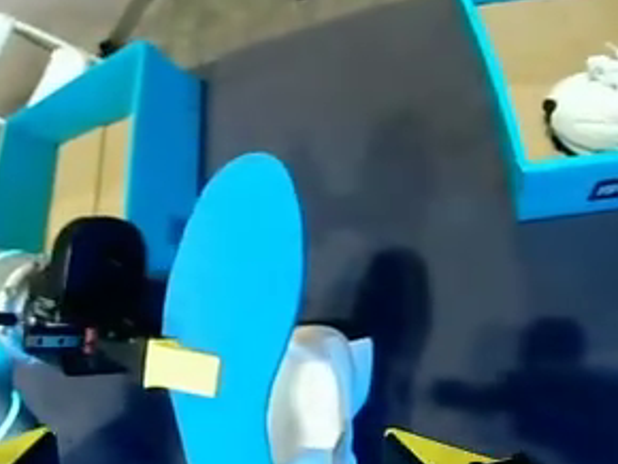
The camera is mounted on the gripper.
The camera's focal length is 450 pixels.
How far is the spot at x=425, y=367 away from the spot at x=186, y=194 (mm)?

378 mm

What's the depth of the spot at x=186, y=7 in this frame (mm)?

1946 mm

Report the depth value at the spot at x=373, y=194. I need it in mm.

525 mm

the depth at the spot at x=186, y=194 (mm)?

596 mm

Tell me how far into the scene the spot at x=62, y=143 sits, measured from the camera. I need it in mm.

791 mm

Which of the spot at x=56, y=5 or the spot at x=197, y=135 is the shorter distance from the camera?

the spot at x=197, y=135

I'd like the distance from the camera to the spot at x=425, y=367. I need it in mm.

452 mm

